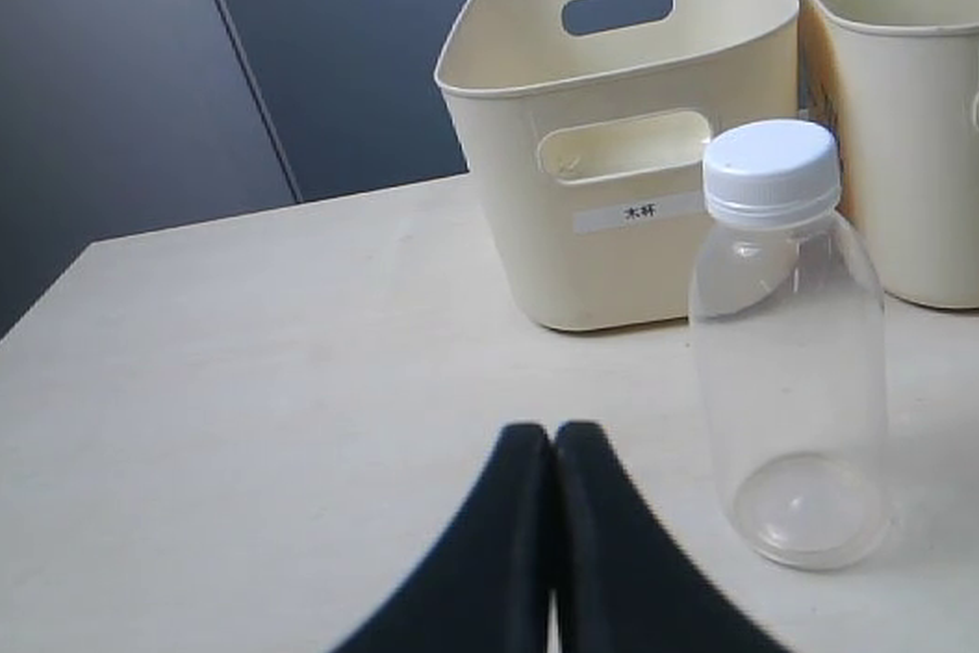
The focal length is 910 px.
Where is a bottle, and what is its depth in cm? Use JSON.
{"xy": [787, 347], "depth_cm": 30.0}
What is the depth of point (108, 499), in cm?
46.4
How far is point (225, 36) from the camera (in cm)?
103.5
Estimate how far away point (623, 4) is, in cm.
78.6
